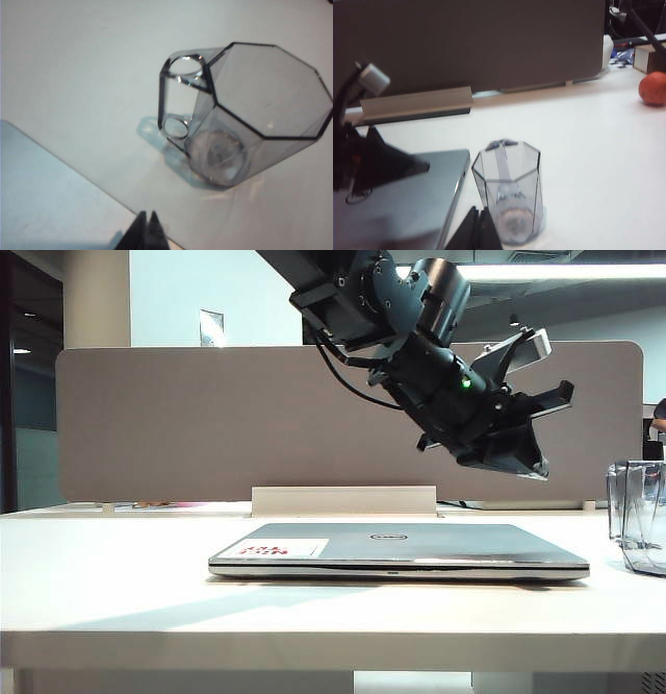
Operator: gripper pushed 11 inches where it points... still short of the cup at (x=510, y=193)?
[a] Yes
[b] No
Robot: b
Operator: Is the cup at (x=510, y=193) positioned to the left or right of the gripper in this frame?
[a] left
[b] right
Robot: b
